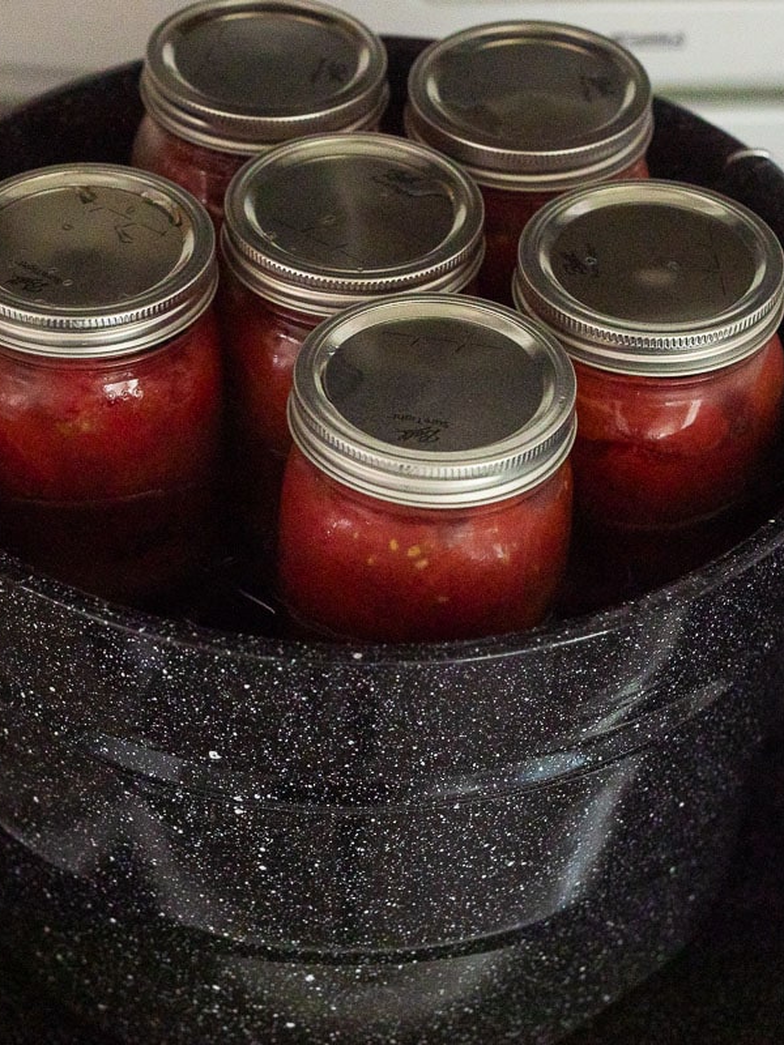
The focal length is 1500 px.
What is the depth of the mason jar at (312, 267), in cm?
52.1
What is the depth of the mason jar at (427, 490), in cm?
45.9
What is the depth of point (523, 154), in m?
0.578
